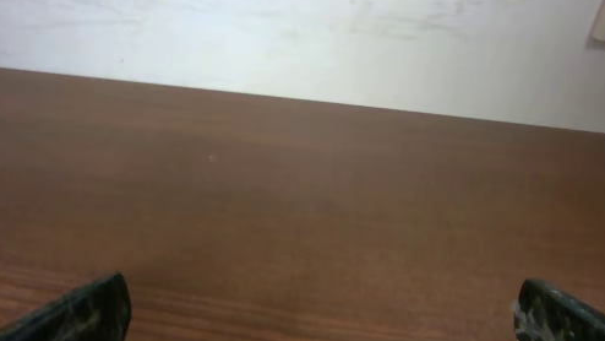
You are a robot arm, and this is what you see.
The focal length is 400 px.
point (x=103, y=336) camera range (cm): 8.7
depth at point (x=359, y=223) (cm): 38.1
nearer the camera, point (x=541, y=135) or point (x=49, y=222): point (x=49, y=222)
